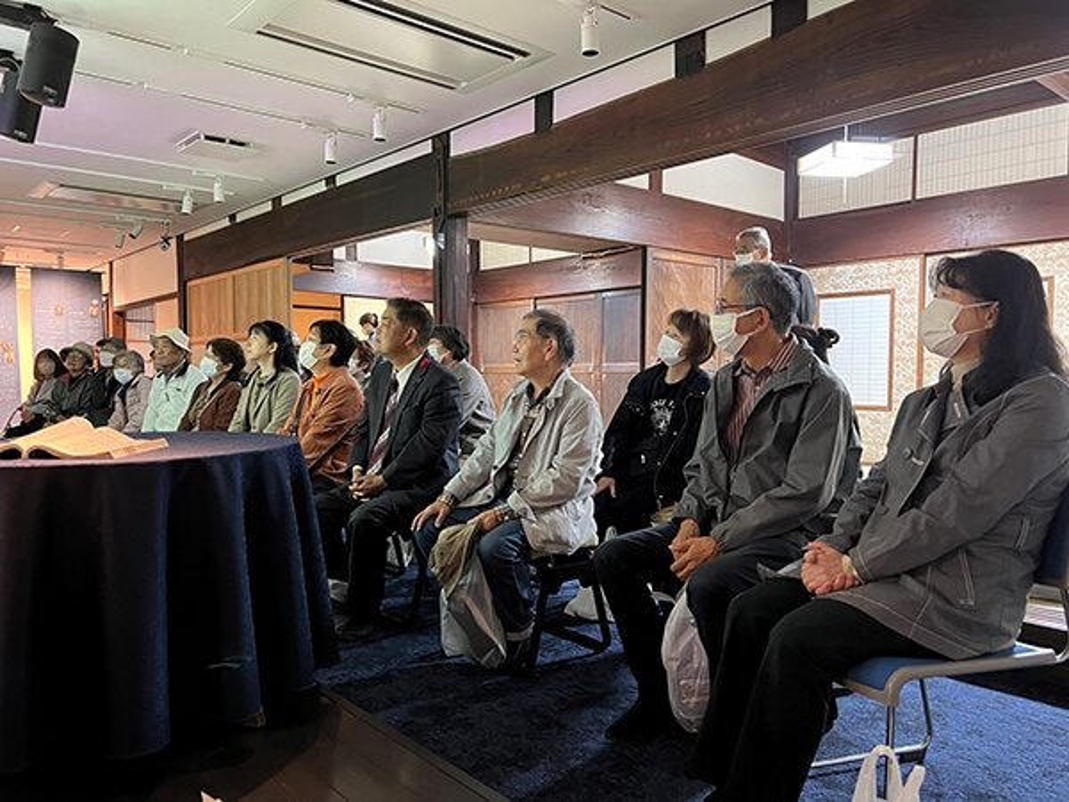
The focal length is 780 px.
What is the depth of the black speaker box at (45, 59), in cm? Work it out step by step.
Edges: (56, 24), (38, 105)
Real size ~ 33.5 cm
Size in pixels = sqrt((56 - 38)**2 + (105 - 24)**2) = 83 px
Depth = focal length * real size / size in pixels = 780 * 33.5 / 83 = 314.8 cm
